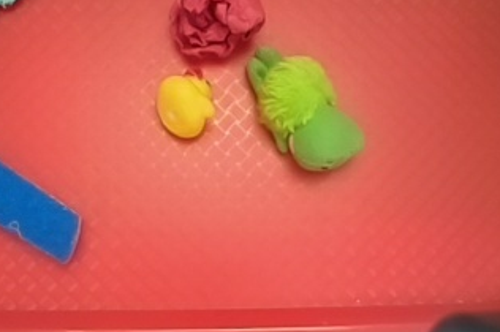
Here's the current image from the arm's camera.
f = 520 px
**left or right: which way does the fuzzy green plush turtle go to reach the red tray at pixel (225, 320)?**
left

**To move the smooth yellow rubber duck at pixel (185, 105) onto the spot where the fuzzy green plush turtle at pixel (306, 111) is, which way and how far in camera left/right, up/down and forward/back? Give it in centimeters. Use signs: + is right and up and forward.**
6.1, -0.4, -0.6

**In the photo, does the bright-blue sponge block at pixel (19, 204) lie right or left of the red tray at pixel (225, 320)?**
left

